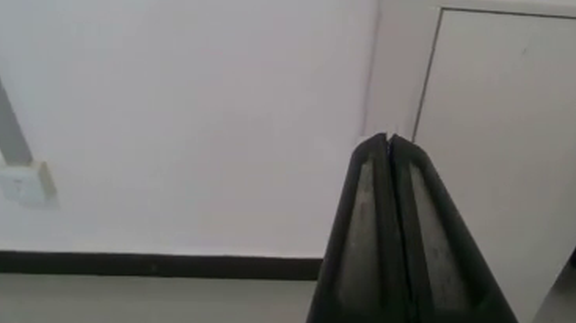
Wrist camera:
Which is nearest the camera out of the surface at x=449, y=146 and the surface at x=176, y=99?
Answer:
The surface at x=449, y=146 is nearer.
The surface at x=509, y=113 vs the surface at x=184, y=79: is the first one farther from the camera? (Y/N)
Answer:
N.
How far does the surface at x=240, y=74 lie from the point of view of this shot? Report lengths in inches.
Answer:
That's 27.8 inches.
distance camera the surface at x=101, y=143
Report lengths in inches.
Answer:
Depth: 31.3 inches.
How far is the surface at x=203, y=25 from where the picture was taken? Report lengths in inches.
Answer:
Approximately 26.2 inches.
